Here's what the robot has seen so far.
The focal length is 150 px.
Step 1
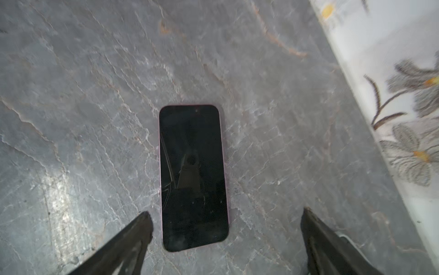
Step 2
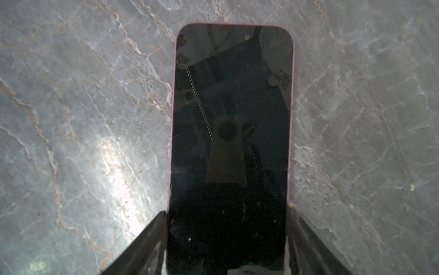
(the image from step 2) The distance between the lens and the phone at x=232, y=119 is 10 cm.
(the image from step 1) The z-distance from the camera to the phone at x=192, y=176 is 17 cm.
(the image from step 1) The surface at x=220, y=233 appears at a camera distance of 17 cm.
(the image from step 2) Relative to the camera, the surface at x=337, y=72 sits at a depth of 10 cm.
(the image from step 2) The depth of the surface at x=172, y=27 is 10 cm.
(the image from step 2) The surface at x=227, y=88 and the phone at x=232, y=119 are 2 cm apart.
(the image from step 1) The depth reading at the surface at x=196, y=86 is 20 cm.
